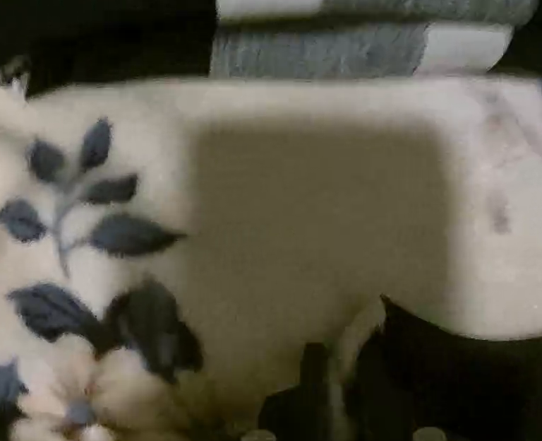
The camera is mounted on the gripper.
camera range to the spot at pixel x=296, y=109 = 0.12 meters
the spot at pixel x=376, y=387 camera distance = 0.10 meters
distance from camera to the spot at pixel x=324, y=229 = 0.12 meters
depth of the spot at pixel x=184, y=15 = 0.11 meters
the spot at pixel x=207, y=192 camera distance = 0.11 meters
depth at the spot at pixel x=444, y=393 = 0.11 meters
